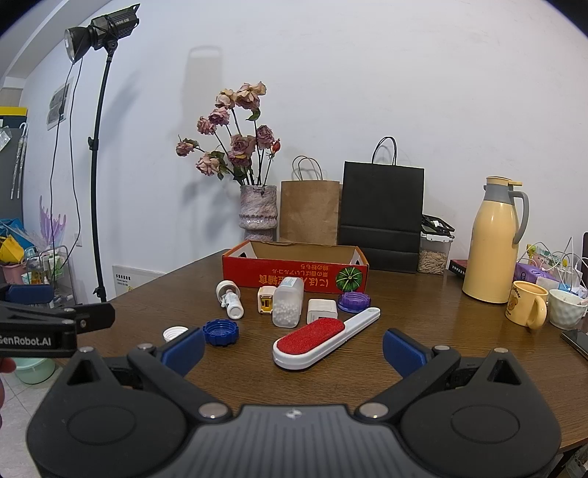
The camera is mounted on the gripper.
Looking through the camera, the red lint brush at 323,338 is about 355 mm away.
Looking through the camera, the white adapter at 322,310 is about 448 mm away.
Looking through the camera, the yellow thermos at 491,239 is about 530 mm away.
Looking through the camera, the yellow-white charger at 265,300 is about 481 mm away.
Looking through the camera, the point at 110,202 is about 1190 mm away.
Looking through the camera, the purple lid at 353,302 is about 505 mm away.
